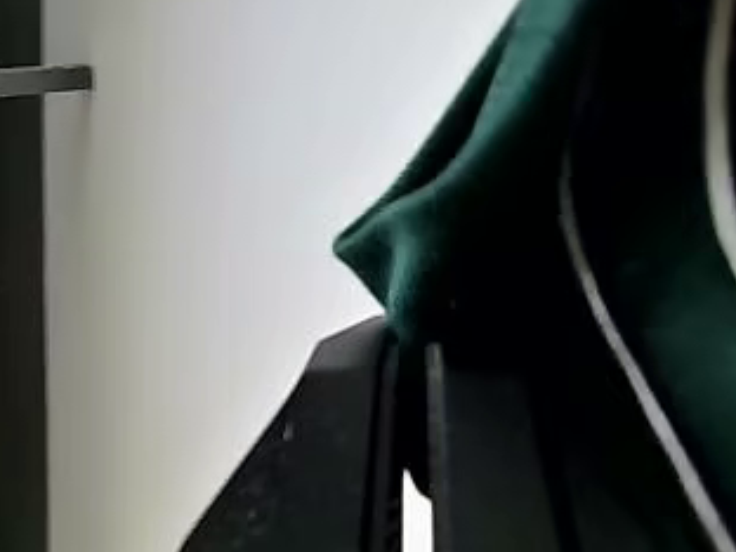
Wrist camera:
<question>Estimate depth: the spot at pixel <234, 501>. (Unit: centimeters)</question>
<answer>Around 6.3 centimeters</answer>
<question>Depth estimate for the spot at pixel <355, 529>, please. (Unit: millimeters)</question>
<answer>Around 60 millimeters</answer>
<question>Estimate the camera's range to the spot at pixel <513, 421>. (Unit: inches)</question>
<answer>Around 2.6 inches</answer>
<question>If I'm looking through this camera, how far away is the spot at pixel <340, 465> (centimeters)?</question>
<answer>Around 6.5 centimeters</answer>
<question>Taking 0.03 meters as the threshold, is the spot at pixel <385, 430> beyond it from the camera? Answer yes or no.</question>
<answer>Yes</answer>
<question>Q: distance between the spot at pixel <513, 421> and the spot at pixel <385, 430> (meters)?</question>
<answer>Around 0.012 meters</answer>
